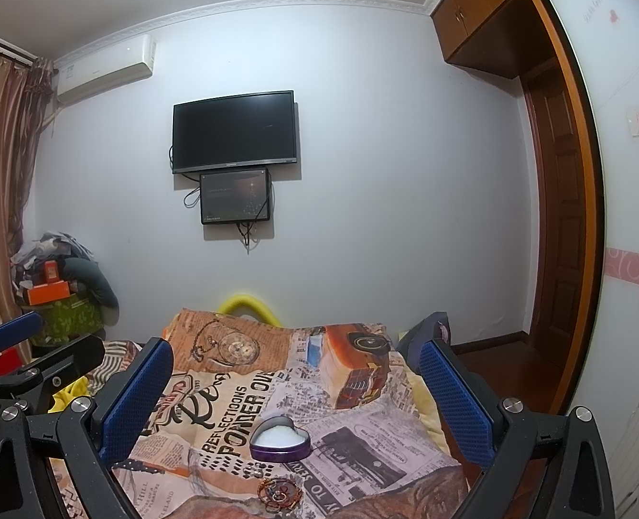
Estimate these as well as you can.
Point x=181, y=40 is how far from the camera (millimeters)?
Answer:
approximately 1448 mm
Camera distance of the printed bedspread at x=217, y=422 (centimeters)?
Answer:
approximately 49.5 cm
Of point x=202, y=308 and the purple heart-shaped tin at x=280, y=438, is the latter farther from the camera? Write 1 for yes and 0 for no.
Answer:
0
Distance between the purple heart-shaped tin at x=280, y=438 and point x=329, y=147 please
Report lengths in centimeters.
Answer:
approximately 152.8 cm
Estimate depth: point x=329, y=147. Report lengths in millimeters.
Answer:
approximately 1627 mm
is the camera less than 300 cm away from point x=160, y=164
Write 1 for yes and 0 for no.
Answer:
1
